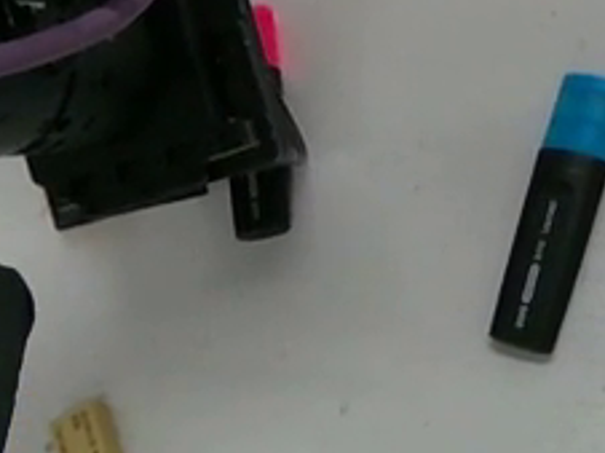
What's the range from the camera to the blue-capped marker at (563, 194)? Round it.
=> 39 centimetres
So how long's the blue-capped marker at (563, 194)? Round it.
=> 11 centimetres
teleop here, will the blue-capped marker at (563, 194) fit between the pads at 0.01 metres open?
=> no
